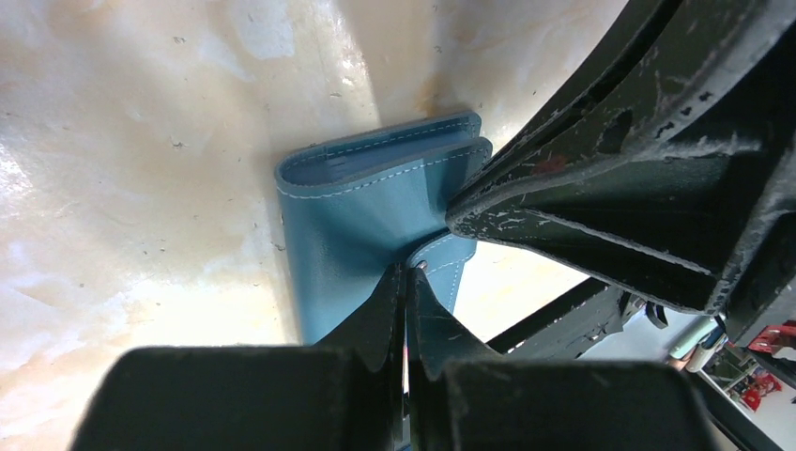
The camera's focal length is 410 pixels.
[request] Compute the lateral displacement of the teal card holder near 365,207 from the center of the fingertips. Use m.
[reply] 0.012 m to the left
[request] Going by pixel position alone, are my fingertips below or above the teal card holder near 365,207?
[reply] below
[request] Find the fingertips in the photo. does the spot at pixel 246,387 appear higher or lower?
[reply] lower
